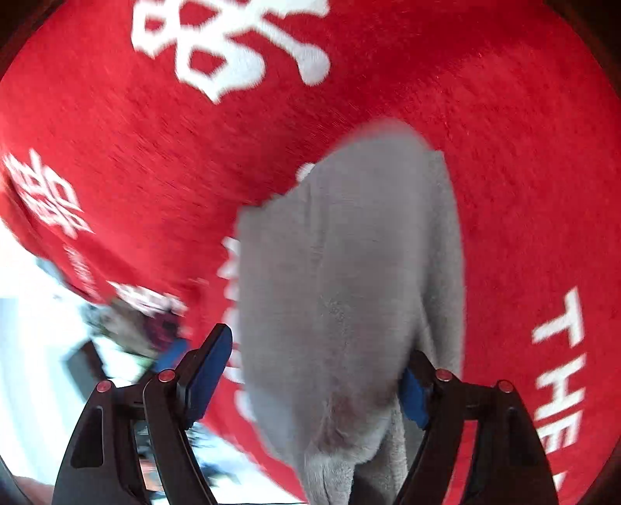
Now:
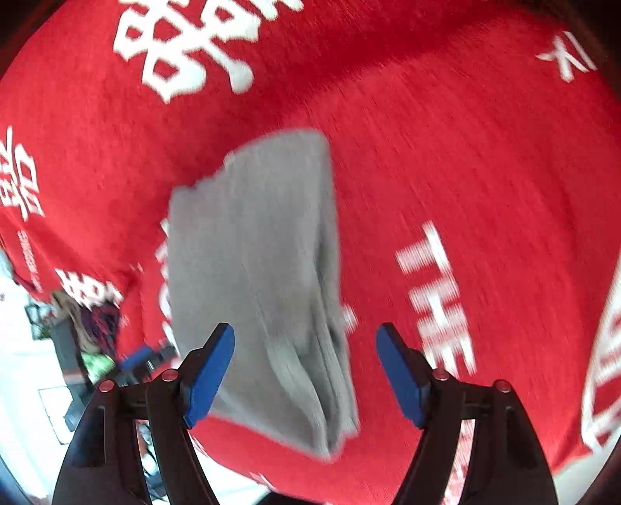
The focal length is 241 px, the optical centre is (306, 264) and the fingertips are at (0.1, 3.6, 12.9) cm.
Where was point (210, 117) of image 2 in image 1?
[277, 118]
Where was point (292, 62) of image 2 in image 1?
[378, 44]
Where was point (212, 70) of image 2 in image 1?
[272, 57]
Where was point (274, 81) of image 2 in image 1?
[357, 69]
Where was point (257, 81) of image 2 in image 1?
[335, 69]
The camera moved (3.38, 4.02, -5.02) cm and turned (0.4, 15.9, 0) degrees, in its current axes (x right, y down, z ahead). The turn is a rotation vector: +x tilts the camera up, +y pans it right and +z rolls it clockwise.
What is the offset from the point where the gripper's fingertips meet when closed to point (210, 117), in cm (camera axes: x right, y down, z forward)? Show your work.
Same point in image 1: (277, 118)
Lens distortion: too large to triangulate
Depth ≈ 21.7 cm
Right of the camera ≈ -10.8 cm
Down from the camera ≈ -16.5 cm
Offset = (right, down, depth) − fingertips = (-10.8, -16.5, 21.7) − (0.1, 3.6, 12.9) = (-10.9, -20.1, 8.8) cm
If I closed now, would that point be between the fingertips? no
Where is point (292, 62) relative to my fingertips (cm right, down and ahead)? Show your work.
Same point in image 1: (378, 44)
Lens distortion: too large to triangulate
Depth ≈ 17.6 cm
Right of the camera ≈ -1.4 cm
Down from the camera ≈ -20.0 cm
Offset = (right, down, depth) − fingertips = (-1.4, -20.0, 17.6) − (0.1, 3.6, 12.9) = (-1.5, -23.6, 4.7) cm
If I closed now, would that point be between the fingertips? no
